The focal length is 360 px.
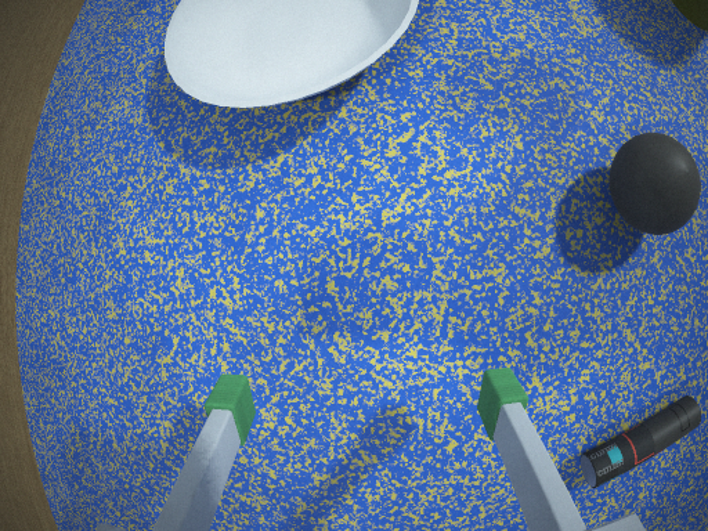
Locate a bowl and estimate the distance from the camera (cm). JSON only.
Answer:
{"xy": [277, 46], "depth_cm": 15.2}

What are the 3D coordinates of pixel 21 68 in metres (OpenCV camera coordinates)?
(-2.080, -1.232, 1.265)

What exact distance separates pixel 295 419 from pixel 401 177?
0.113 metres

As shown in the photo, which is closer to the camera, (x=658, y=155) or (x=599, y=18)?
(x=658, y=155)

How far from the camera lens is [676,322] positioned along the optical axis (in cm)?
12.1

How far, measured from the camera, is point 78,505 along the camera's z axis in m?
0.161

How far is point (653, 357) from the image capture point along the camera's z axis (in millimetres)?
122

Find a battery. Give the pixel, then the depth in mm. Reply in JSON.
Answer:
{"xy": [640, 443], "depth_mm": 105}

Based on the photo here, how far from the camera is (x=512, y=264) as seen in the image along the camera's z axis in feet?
0.444

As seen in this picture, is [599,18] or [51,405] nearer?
[599,18]

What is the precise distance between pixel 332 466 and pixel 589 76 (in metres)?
0.225

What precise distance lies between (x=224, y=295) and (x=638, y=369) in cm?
19.5

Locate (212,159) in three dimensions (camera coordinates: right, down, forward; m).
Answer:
(-0.068, -0.051, 0.157)

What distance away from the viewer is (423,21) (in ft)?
0.482

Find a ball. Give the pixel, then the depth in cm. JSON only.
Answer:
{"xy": [654, 183], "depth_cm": 9.4}

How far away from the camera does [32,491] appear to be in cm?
106.6

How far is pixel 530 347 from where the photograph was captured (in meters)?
0.132

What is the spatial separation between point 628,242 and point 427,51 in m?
0.129

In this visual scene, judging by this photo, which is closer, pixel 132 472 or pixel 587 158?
pixel 587 158

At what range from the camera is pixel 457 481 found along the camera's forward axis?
13.2 centimetres
